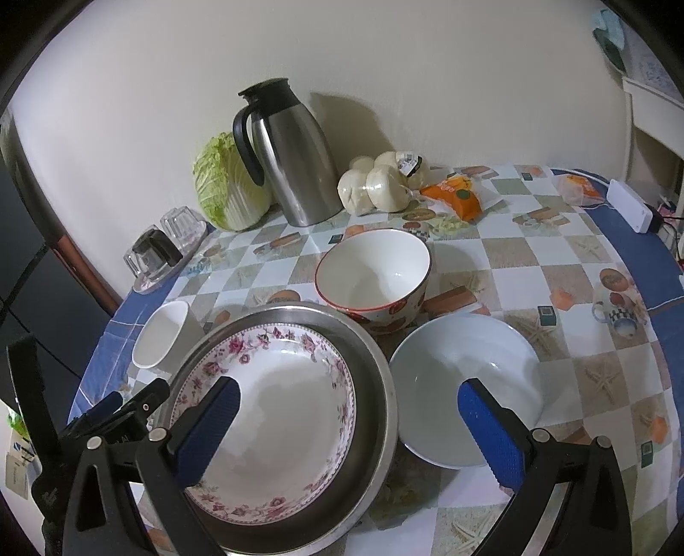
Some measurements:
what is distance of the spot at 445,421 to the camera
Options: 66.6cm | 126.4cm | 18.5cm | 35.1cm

18.5cm

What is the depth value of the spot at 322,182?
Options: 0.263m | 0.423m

0.423m

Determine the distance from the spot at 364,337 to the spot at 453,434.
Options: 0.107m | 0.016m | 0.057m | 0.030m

0.107m

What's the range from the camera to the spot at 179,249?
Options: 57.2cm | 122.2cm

57.2cm

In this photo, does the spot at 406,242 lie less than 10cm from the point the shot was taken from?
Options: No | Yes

No

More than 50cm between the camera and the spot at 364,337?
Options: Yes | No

No

